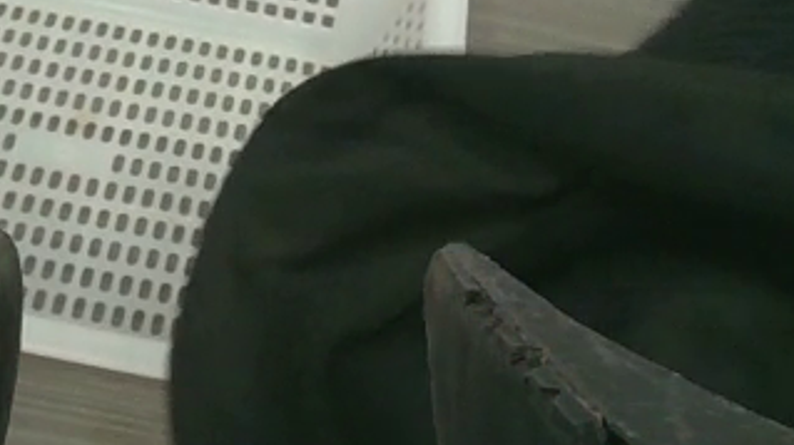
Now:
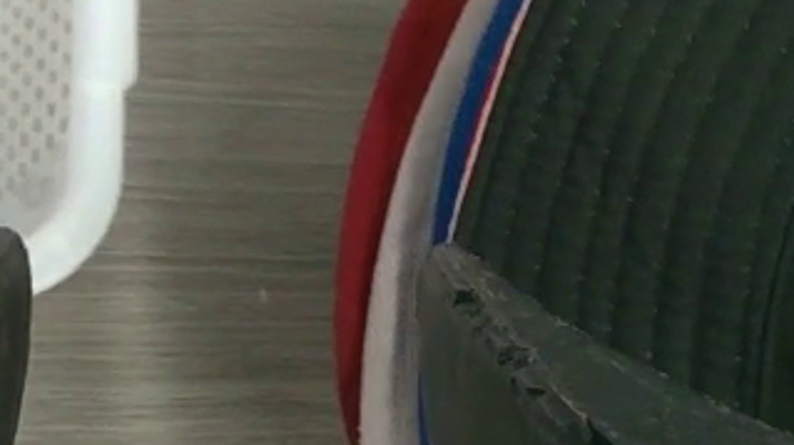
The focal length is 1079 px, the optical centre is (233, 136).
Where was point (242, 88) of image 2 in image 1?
hidden
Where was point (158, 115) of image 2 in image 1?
hidden
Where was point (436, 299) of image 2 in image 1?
on the gripper
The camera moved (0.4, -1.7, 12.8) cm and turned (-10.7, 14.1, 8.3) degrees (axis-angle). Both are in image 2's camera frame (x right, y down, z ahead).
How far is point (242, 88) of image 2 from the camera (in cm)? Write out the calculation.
In image 1: hidden, so can't triangulate
Depth by eye ≈ 42.4 cm
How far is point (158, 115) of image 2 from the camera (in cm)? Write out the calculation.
In image 1: hidden, so can't triangulate
Depth by eye ≈ 41.2 cm
